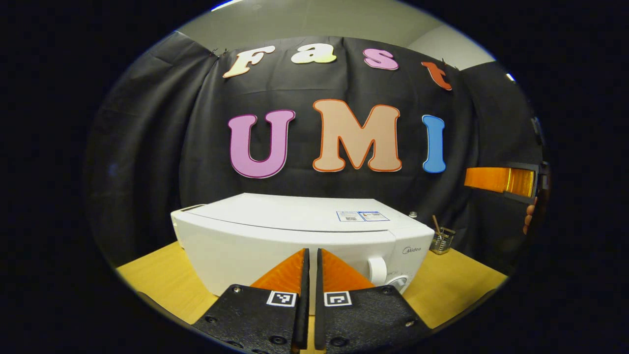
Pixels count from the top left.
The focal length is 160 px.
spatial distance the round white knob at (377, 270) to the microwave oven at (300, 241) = 9.8 cm
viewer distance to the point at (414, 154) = 52.5 cm
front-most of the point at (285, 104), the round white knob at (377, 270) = the round white knob at (377, 270)
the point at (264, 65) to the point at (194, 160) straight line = 64.9 cm
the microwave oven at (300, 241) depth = 15.7 cm
